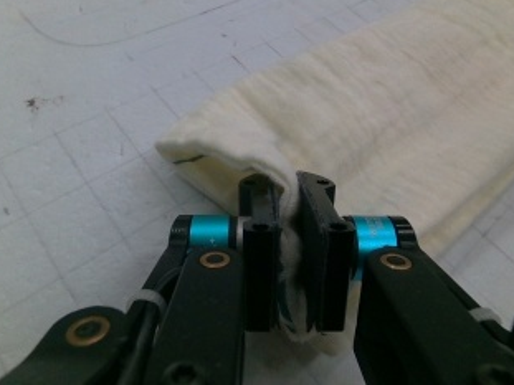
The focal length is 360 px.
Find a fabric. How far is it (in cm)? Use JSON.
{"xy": [414, 111], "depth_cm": 12.0}
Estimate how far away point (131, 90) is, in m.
0.142
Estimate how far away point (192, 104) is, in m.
0.142
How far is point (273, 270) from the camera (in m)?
0.074
